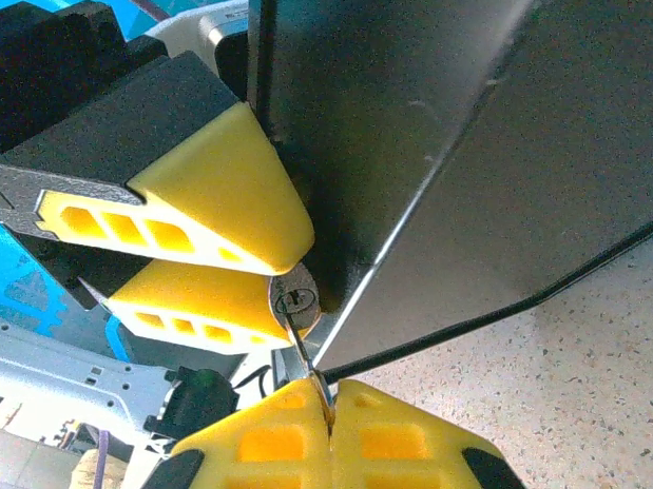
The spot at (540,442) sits 22.3 cm from the camera.
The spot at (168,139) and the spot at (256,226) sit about 2.6 cm from each other.
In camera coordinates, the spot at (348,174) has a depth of 8.8 cm.
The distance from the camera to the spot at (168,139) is 8.8 cm.
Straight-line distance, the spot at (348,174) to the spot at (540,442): 21.5 cm.
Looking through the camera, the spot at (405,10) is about 6.0 cm away.
